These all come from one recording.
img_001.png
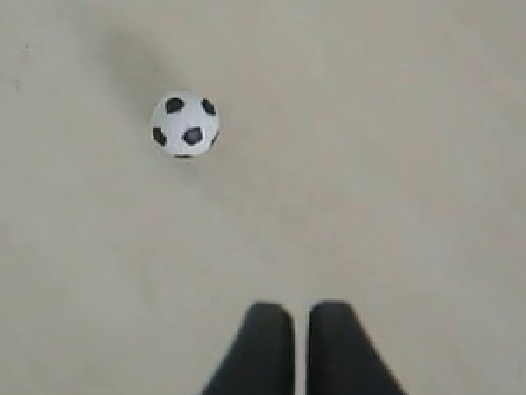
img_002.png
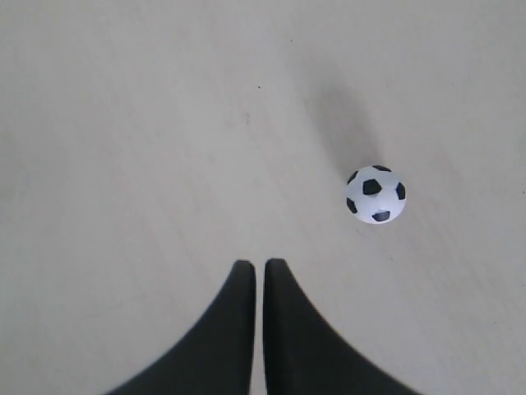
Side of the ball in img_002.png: right.
